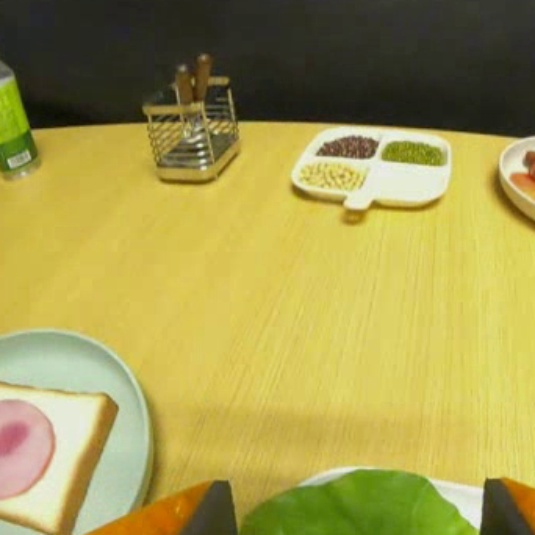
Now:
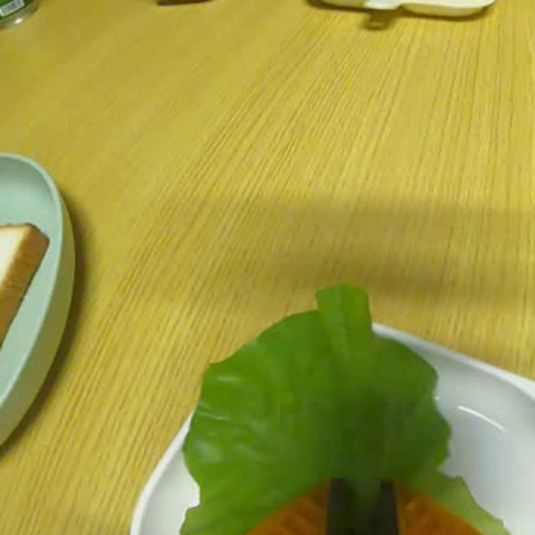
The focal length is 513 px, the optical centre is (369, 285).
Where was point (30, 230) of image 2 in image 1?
[104, 399]
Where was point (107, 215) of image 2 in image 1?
[163, 387]
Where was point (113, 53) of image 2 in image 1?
[131, 232]
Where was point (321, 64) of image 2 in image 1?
[313, 259]
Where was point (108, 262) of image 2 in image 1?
[171, 426]
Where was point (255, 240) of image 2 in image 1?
[284, 411]
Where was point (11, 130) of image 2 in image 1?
[50, 298]
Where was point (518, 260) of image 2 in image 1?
[473, 417]
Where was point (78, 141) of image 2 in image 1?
[119, 319]
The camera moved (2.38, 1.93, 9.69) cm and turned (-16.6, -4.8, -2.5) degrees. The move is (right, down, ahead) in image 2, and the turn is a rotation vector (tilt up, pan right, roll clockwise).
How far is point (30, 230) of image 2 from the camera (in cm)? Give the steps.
Same point in image 1: (104, 399)
Lens distortion: too large to triangulate
Estimated depth: about 20.8 cm
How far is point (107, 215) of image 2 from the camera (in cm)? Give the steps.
Same point in image 1: (163, 387)
Lens distortion: too large to triangulate
Estimated depth: about 24.3 cm
